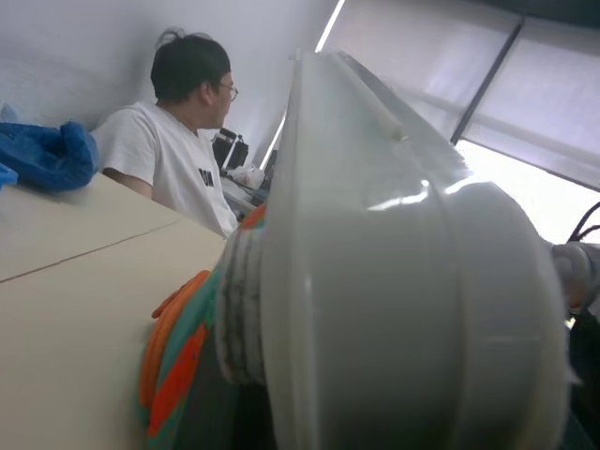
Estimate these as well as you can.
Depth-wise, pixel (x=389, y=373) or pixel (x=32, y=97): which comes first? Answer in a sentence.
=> Looking at pixel (x=389, y=373) and pixel (x=32, y=97), what sits nearer the lens is pixel (x=389, y=373).
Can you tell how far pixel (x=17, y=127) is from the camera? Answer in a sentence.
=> Pixel (x=17, y=127) sits 51.1 centimetres from the camera.
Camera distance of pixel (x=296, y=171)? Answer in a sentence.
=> Pixel (x=296, y=171) is at a depth of 6.9 centimetres.
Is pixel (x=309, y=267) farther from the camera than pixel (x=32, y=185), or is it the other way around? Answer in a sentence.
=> Given pixel (x=309, y=267) and pixel (x=32, y=185), the farther one from the lens is pixel (x=32, y=185).
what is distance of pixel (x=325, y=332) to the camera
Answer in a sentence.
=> Along the camera's viewing axis, pixel (x=325, y=332) is 5.3 centimetres out.
